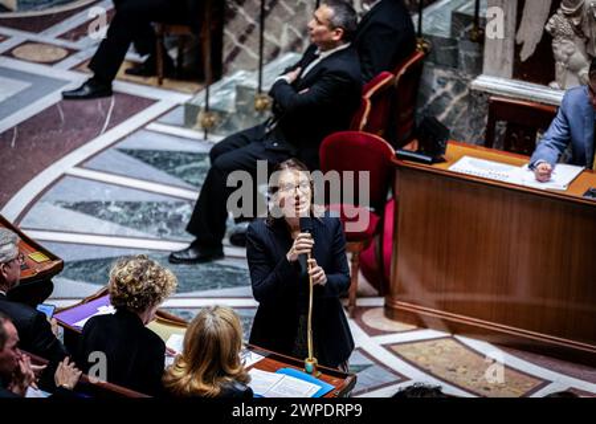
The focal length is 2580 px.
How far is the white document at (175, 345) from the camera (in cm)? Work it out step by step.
Endpoints: (174, 333), (174, 354)
Real size: about 7.8 cm
Apparent size = 354 - 333 = 21 px
Depth = focal length * real size / apparent size = 2580 * 7.8 / 21 = 958.3 cm
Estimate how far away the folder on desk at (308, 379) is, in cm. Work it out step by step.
Endpoints: (279, 369), (327, 393)
Real size: about 19.1 cm
Apparent size = sqrt((327 - 279)^2 + (393 - 369)^2) = 54 px
Depth = focal length * real size / apparent size = 2580 * 19.1 / 54 = 912.6 cm
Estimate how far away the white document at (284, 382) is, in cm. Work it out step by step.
Endpoints: (248, 373), (319, 388)
Real size: about 25.2 cm
Apparent size = sqrt((319 - 248)^2 + (388 - 373)^2) = 73 px
Depth = focal length * real size / apparent size = 2580 * 25.2 / 73 = 890.6 cm
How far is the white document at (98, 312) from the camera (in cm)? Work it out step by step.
Endpoints: (74, 325), (113, 306)
Real size: about 16.8 cm
Apparent size = sqrt((113 - 74)^2 + (325 - 306)^2) = 43 px
Depth = focal length * real size / apparent size = 2580 * 16.8 / 43 = 1008.0 cm
